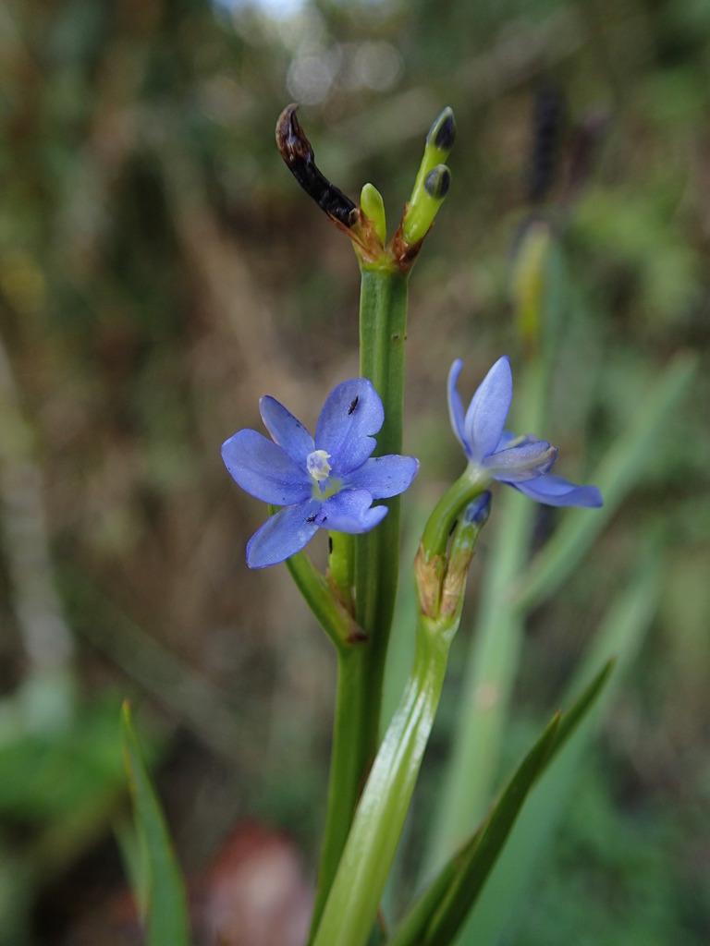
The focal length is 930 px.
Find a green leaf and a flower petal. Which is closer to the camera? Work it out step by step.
Green leaf: pixel (608, 484), depth ~ 16.3 cm
Flower petal: pixel (488, 410), depth ~ 9.2 cm
Comparison: 9.2 < 16.3
Closer to the camera: flower petal
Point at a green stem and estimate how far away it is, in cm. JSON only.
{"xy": [368, 580], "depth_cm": 8.9}
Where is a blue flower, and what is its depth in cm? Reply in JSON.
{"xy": [316, 472], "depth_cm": 9.0}
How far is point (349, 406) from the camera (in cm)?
8.8
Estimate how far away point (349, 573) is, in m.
0.090
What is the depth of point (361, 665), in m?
0.091
